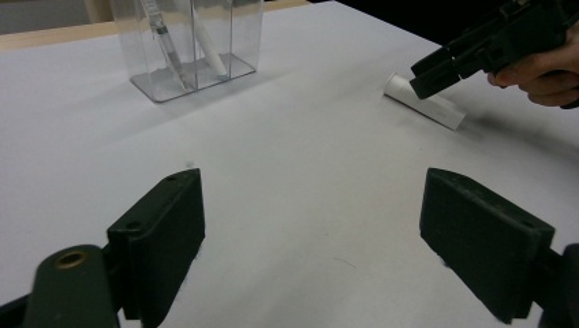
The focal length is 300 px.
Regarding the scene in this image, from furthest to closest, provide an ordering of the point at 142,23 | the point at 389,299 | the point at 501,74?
the point at 501,74
the point at 142,23
the point at 389,299

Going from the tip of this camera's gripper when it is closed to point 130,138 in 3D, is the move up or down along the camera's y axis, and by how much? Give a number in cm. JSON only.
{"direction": "up", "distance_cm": 2.7}

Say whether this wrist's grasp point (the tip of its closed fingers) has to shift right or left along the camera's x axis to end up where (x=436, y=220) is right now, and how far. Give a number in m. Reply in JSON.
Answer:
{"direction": "right", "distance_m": 0.035}

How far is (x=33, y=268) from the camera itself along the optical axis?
155 mm

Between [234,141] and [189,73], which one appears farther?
[189,73]

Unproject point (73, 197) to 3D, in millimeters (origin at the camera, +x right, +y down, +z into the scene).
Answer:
(-139, 22, 190)

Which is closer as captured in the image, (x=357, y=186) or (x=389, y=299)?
(x=389, y=299)

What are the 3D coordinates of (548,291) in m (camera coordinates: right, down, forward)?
(0.055, 0.027, 0.063)

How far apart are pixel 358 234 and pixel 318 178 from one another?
0.055 metres

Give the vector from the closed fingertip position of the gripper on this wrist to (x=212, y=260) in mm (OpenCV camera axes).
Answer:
(-55, 50, 61)

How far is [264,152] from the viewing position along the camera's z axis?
0.248m

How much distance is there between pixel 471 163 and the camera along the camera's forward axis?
279 millimetres

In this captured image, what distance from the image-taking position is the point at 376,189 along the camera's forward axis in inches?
9.28

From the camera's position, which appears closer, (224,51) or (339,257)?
(339,257)

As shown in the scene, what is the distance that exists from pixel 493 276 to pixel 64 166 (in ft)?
0.820

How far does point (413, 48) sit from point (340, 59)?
0.155 meters

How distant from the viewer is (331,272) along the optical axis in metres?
0.179

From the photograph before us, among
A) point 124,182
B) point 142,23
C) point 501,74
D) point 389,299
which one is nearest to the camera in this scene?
point 389,299

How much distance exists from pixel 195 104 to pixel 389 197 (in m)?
0.194

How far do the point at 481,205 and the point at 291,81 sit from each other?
29.1 centimetres

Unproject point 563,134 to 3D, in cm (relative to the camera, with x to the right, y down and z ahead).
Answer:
(32.2, -3.4, 34.3)

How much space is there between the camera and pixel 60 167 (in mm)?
206

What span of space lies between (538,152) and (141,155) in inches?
15.19

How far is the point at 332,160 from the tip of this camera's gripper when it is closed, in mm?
143

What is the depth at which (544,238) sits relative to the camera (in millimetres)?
63

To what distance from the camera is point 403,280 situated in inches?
7.13

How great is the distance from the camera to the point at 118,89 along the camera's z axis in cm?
28.3
